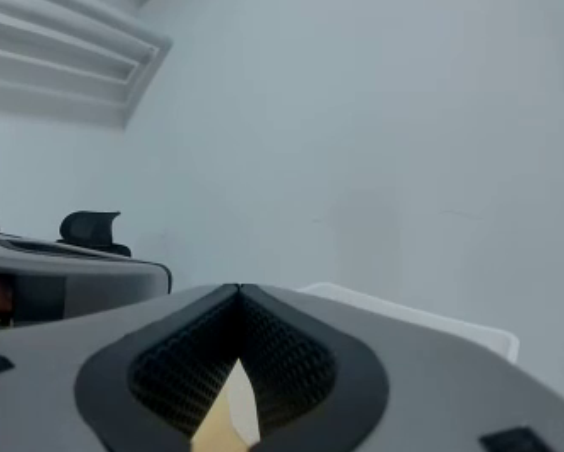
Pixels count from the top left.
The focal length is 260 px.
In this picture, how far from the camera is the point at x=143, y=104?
Roughly 54.4 inches
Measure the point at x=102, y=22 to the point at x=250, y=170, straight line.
Roughly 45.7 inches
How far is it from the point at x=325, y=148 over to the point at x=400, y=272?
Roughly 21.0 inches
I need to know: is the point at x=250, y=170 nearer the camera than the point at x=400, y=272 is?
No
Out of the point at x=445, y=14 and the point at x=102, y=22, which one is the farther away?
The point at x=102, y=22
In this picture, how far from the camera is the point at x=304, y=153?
Roughly 39.3 inches
